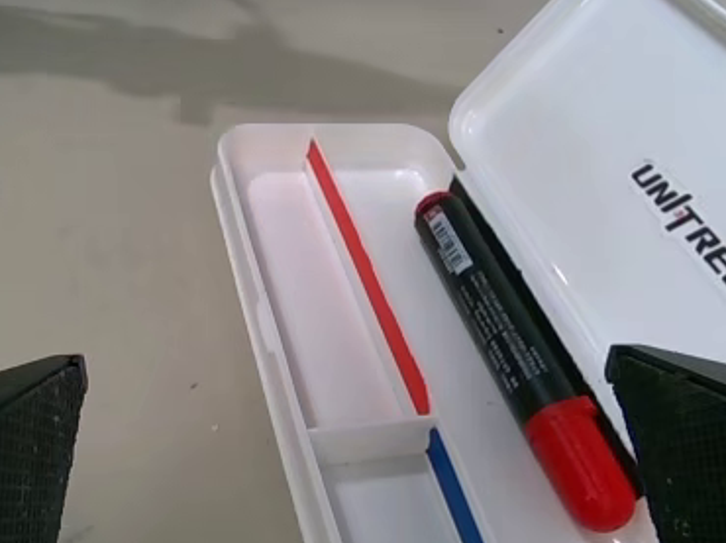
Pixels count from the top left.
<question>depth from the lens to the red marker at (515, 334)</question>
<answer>0.231 m</answer>
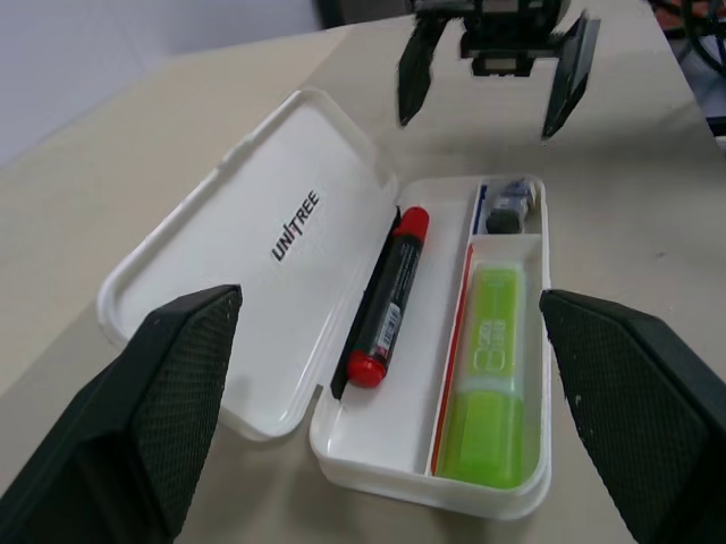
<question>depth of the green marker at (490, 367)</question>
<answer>0.171 m</answer>
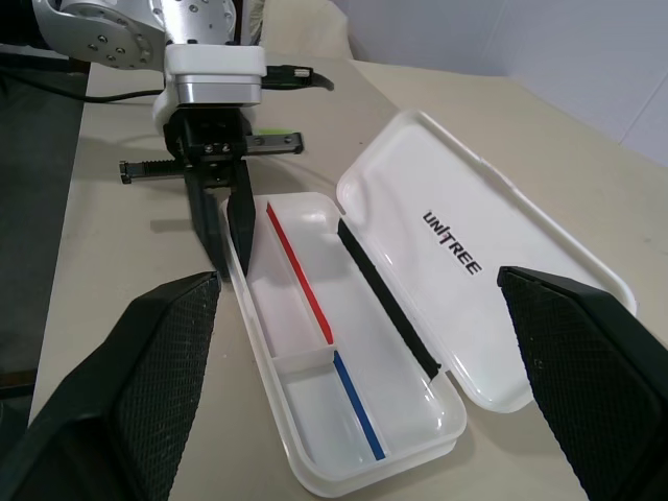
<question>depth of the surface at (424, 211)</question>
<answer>0.260 m</answer>
